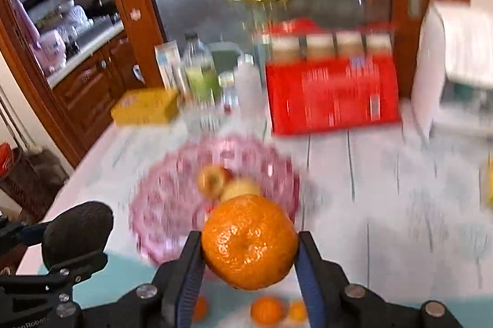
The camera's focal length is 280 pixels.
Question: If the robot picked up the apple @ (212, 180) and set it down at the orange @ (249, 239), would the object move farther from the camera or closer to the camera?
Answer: closer

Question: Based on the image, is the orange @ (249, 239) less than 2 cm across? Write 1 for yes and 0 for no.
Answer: 0

